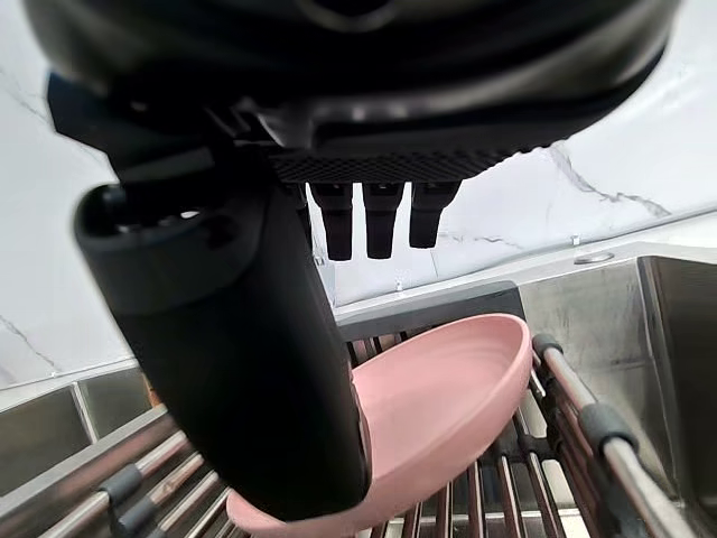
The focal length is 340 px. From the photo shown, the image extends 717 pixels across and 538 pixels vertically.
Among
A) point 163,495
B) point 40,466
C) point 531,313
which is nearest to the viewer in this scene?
point 163,495

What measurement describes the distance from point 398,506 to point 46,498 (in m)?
0.166

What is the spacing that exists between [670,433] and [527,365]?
8.32 inches

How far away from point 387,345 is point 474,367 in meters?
0.095

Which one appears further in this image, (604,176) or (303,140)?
(604,176)

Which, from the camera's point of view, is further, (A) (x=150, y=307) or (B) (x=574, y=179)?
(B) (x=574, y=179)

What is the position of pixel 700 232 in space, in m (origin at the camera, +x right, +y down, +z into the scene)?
(0.329, -0.043, 0.321)

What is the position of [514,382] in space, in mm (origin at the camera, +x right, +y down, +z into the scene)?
(57, 40, 126)

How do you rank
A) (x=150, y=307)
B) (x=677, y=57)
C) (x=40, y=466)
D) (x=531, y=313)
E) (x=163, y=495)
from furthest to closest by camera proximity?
(x=40, y=466), (x=677, y=57), (x=531, y=313), (x=163, y=495), (x=150, y=307)

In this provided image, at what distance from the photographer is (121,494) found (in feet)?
0.498

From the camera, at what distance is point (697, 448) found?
0.229 m

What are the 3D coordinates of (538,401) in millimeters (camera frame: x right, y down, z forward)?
(84, 60, 161)

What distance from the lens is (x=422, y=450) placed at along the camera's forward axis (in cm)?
10.4

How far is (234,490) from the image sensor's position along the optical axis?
0.226 feet

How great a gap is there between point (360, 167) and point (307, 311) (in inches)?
1.36

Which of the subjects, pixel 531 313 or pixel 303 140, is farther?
pixel 531 313

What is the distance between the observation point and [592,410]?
0.095 m

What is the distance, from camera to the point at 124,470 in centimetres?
15.9

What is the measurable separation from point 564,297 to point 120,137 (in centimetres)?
27.9

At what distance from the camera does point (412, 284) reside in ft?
1.435

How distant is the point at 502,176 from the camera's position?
1.270ft

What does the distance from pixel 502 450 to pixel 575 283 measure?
0.133 metres

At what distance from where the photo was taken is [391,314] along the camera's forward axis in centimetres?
28.7
